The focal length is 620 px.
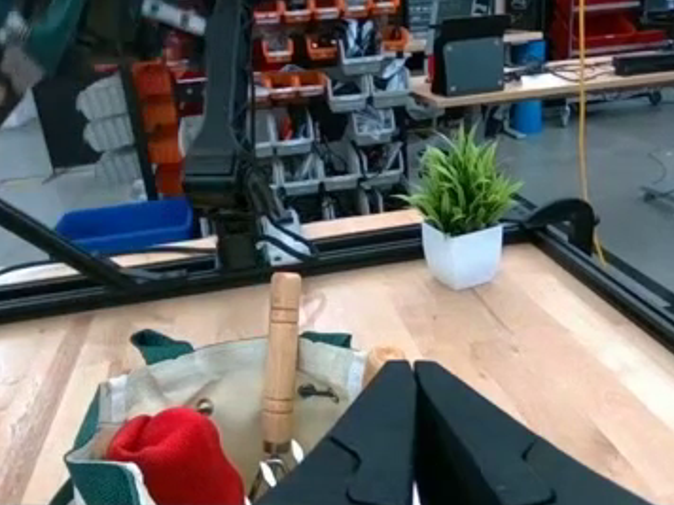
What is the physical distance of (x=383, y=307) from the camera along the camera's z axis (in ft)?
2.152

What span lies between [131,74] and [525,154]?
2.789 m

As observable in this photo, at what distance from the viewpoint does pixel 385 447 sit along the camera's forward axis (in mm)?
71

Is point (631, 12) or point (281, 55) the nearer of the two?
point (281, 55)

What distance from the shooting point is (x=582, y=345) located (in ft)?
1.814

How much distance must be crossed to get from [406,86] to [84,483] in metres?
2.283

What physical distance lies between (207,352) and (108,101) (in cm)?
264.8

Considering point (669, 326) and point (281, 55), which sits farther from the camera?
point (281, 55)

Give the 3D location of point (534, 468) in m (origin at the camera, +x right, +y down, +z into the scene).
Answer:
(0.021, 0.023, 0.065)

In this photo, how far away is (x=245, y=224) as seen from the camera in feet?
2.385

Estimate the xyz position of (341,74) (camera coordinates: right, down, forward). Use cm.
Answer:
(1.9, -66.4, 232.5)

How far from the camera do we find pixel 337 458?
0.068m

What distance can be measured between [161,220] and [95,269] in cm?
165.9

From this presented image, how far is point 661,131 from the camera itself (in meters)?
4.518

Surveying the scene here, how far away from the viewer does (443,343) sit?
1.902ft

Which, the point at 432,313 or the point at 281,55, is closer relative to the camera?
the point at 432,313

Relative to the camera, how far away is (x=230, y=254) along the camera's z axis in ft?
2.406

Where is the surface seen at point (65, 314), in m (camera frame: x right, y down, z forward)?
(-0.315, 0.073, 0.712)

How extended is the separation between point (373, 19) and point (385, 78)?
0.695ft

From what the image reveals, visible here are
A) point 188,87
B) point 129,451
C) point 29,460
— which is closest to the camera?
point 129,451

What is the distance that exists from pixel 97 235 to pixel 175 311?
1837 millimetres

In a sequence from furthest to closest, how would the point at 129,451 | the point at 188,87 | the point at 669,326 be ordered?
the point at 188,87 → the point at 669,326 → the point at 129,451

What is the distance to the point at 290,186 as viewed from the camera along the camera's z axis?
2.399 m
